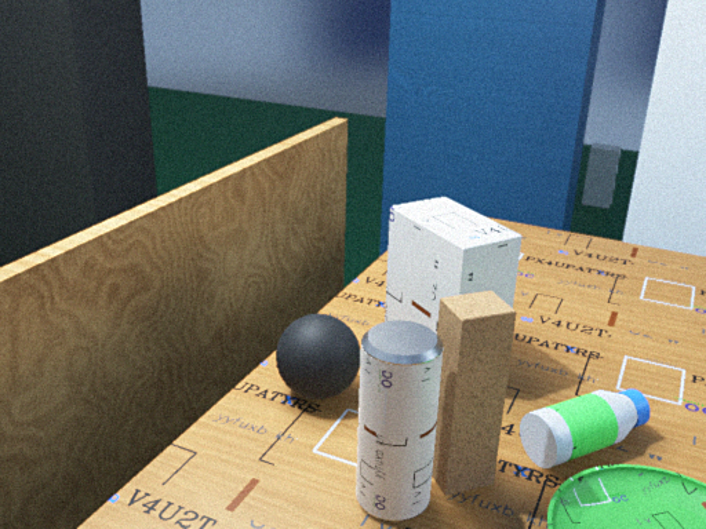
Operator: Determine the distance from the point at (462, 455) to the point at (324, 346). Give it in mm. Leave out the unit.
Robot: 145
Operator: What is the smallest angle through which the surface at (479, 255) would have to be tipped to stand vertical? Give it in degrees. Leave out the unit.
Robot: 0
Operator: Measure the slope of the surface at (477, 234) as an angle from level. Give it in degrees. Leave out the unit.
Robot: 0
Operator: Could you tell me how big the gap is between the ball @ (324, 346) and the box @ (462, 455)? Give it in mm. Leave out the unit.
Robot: 94
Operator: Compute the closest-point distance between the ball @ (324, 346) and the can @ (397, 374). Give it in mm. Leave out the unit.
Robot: 82
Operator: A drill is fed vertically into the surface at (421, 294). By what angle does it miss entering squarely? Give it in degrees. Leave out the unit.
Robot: 90
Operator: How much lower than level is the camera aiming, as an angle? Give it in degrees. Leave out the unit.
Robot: 24
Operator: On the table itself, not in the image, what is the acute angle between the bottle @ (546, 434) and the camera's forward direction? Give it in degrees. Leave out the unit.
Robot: 62
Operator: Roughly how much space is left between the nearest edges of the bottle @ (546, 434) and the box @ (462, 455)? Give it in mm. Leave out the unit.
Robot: 40
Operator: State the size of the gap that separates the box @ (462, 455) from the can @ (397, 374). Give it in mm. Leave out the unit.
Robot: 11
